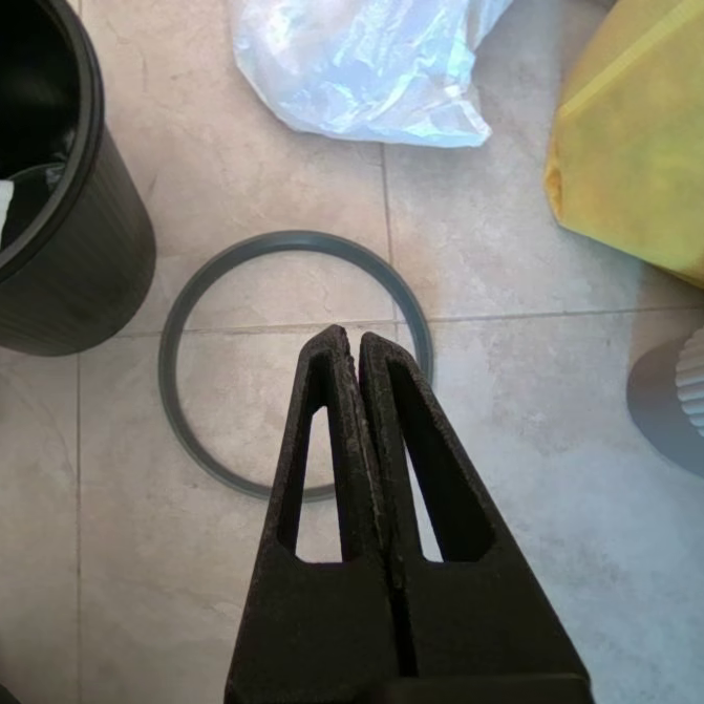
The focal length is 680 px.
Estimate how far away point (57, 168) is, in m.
0.647
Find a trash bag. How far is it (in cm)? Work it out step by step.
Position in the image: (354, 64)
Edge pixels: (243, 73), (470, 73)
Apparent size = 470 - 243 = 227 px
True size ≈ 20.7 cm
Depth = focal length * true size / apparent size = 680 * 20.7 / 227 = 62.0 cm
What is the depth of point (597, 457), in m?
0.615
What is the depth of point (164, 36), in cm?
67.7
